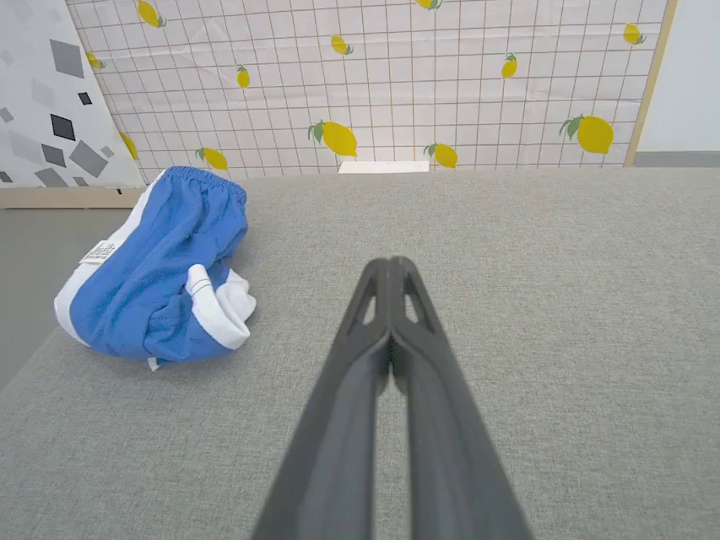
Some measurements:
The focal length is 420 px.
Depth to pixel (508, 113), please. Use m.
0.851
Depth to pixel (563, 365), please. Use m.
0.246
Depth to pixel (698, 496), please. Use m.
0.191
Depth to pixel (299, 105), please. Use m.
0.904
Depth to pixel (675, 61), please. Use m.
0.875
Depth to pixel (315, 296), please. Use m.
0.315
